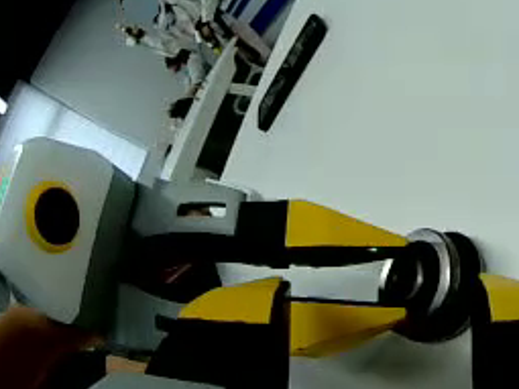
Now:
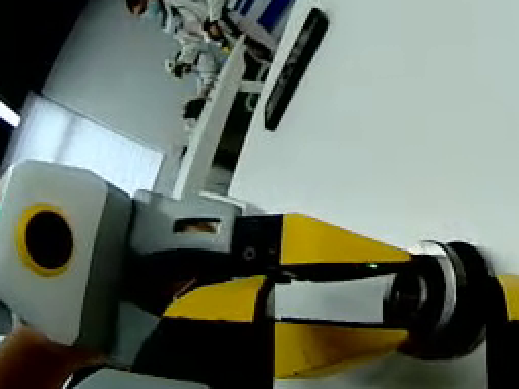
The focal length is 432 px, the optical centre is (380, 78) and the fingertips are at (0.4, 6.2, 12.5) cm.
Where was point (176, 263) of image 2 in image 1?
[177, 246]
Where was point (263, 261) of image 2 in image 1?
[268, 245]
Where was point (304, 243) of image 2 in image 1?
[308, 227]
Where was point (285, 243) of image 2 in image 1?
[290, 227]
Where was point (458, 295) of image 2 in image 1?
[451, 280]
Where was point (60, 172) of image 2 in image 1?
[68, 150]
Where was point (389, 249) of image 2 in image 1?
[389, 235]
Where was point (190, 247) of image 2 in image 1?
[193, 230]
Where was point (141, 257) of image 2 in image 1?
[142, 239]
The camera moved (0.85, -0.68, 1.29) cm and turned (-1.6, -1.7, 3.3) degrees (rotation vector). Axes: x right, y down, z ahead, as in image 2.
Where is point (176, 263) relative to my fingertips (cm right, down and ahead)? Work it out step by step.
Match in image 1: (177, 246)
Lens distortion: too large to triangulate
Depth by eye ≈ 15.9 cm
Right of the camera ≈ -8.8 cm
Down from the camera ≈ 8.0 cm
From the fingertips = (right, down, depth) - fingertips = (-8.8, 8.0, 15.9) - (0.4, 6.2, 12.5) = (-9.2, 1.8, 3.4) cm
Would the fingertips close on that exact spot? no
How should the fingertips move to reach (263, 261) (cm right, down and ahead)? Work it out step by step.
Match in image 1: (268, 245)
Lens distortion: too large to triangulate
Depth by eye ≈ 14.6 cm
Right of the camera ≈ -4.4 cm
Down from the camera ≈ 6.8 cm
From the fingertips = (right, down, depth) - fingertips = (-4.4, 6.8, 14.6) - (0.4, 6.2, 12.5) = (-4.8, 0.6, 2.1) cm
Would the fingertips close on that exact spot? no
